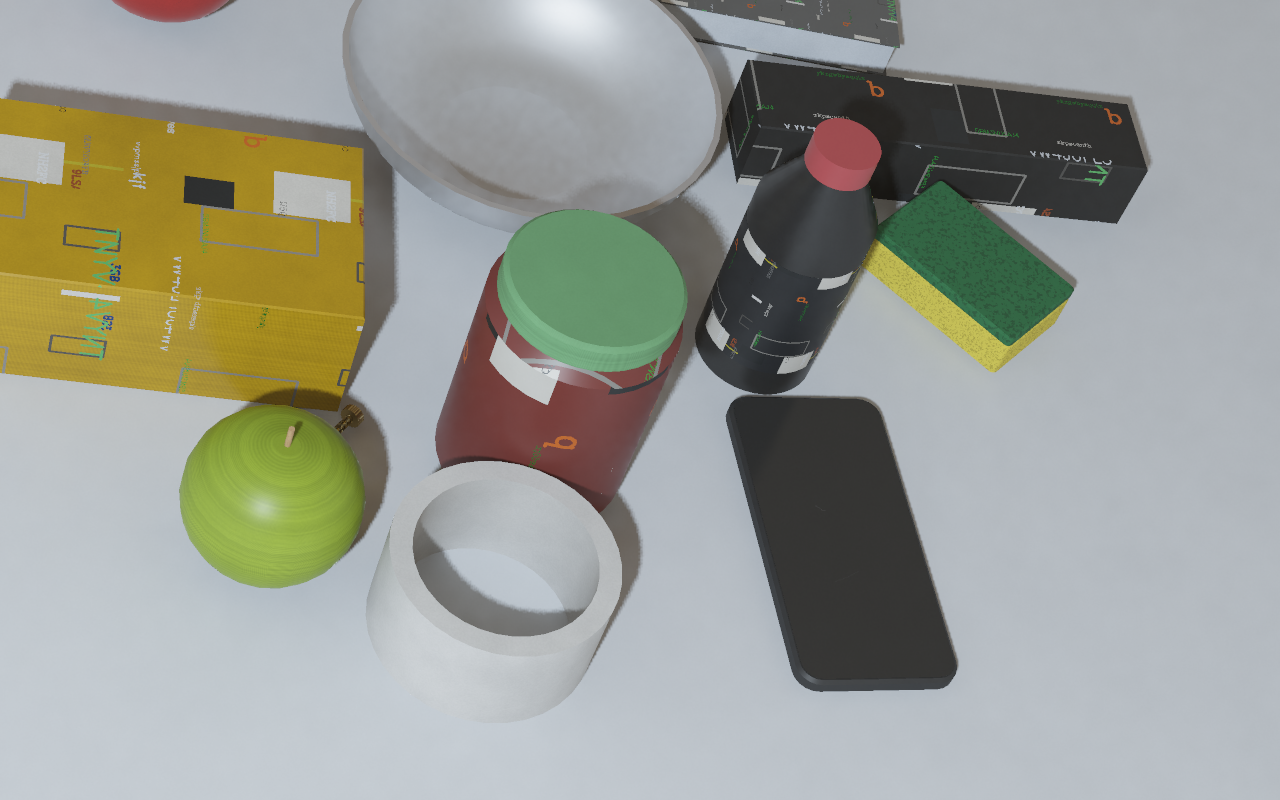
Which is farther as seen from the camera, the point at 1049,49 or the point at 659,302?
the point at 1049,49

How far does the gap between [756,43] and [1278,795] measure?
45.8 cm

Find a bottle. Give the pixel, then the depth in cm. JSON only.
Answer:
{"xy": [792, 262], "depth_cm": 119.9}

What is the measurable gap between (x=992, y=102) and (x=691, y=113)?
6.18 inches

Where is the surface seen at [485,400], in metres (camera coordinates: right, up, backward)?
(-0.062, 0.000, -1.132)

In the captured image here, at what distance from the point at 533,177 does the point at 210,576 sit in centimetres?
28.1

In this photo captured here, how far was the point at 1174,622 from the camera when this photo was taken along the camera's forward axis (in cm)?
124.5

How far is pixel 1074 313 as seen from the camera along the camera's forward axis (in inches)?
53.24

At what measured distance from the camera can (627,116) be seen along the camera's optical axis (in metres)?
1.34

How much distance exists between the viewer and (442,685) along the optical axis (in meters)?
1.10

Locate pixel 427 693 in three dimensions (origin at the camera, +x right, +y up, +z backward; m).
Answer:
(-0.084, -0.116, -1.106)

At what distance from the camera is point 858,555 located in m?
1.21

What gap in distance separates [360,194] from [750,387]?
20.0 centimetres

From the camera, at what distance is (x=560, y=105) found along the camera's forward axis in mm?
1341

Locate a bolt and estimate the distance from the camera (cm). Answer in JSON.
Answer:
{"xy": [350, 418], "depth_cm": 118.3}

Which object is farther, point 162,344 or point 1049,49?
point 1049,49

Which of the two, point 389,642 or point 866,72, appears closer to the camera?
point 389,642

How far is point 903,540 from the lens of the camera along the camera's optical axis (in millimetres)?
1221

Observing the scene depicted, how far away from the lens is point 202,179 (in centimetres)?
116.9
